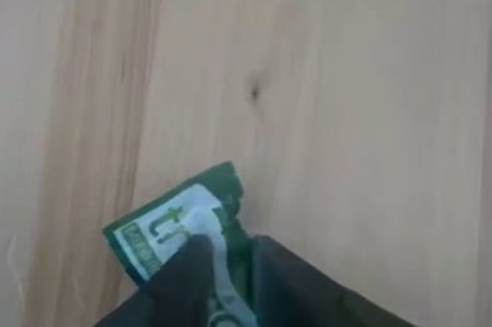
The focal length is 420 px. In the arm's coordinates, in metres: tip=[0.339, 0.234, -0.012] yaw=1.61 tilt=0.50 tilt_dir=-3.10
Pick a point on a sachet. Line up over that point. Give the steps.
Sachet: at (223, 272)
Spot straight below the gripper: (230, 263)
Error right in the image ≈ -0.003 m
Error up in the image ≈ -0.002 m
Image right, in the arm's axes = (cos(yaw), sin(yaw)) = (cos(1.61), sin(1.61)) = (-0.039, 0.999)
Image up, in the arm's axes = (-sin(yaw), cos(yaw)) = (-0.999, -0.039)
Move = error right · image right + error up · image up = -0.003 · (-0.039, 0.999) + (-0.002) · (-0.999, -0.039) = (0.002, -0.003) m
New position = tip + move = (0.339, 0.234) + (0.002, -0.003) = (0.341, 0.231) m
Length of the move = √(0.002² + (-0.003)²) = 0.004 m
Lined up already (within 0.02 m)? 0.004 < 0.02, so yes
